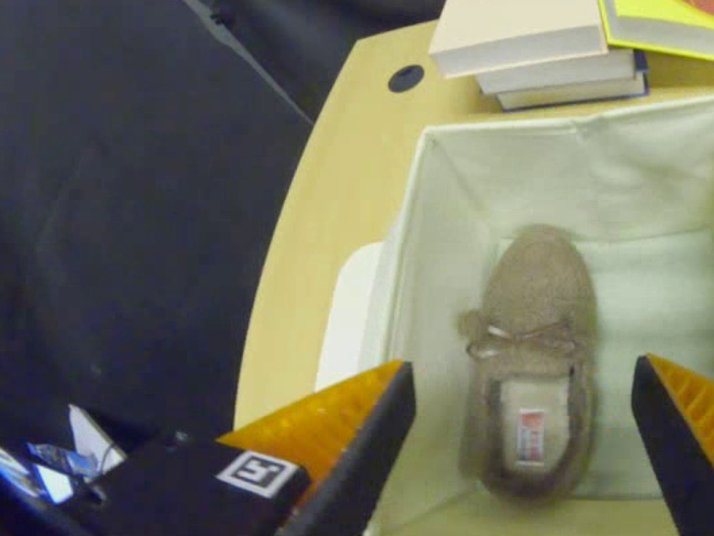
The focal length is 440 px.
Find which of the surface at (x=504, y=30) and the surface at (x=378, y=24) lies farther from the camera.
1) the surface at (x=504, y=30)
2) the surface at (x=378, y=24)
2

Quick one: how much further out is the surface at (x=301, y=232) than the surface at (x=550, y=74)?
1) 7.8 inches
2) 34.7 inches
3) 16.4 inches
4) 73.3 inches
1

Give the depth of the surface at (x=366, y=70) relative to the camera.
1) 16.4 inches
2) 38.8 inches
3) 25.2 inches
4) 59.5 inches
3

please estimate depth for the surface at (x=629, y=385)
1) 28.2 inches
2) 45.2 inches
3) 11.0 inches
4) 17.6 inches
3

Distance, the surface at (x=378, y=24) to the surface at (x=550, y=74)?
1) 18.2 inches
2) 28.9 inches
1

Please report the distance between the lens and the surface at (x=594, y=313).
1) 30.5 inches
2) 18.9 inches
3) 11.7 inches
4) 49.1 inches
3

